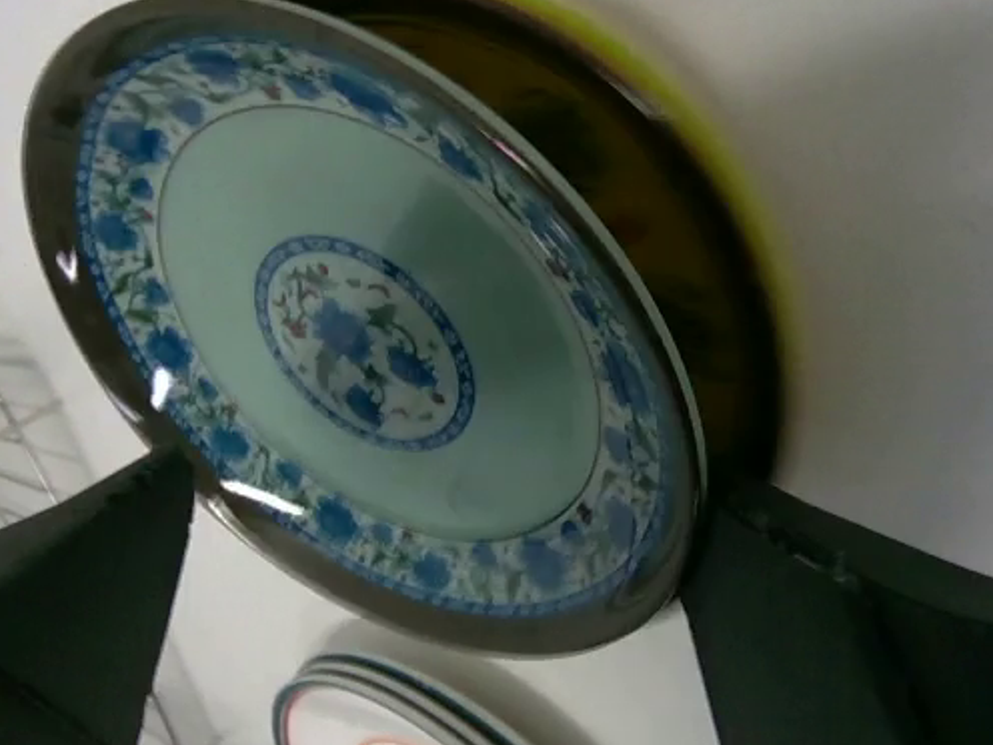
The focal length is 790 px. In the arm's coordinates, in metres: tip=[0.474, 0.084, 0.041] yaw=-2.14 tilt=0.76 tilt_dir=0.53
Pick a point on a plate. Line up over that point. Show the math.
Plate: pixel (605, 111)
Where the gripper would land: (479, 417)
Offset right in the picture: about 0.013 m
Offset up in the picture: about 0.061 m
Picture right, in the arm's axes = (cos(yaw), sin(yaw)) = (cos(-2.14), sin(-2.14)) = (-0.539, -0.842)
Picture up, in the arm's axes = (-sin(yaw), cos(yaw)) = (0.842, -0.539)
Move = offset right * picture right + offset up * picture up = 0.013 * (-0.539, -0.842) + 0.061 * (0.842, -0.539) = (0.044, -0.044) m
New position = tip + move = (0.474, 0.084) + (0.044, -0.044) = (0.518, 0.040) m
Length of the move = sqrt(0.044^2 + (-0.044)^2) = 0.062 m
Already lined up (within 0.02 m)? 0.062 >= 0.02, so no
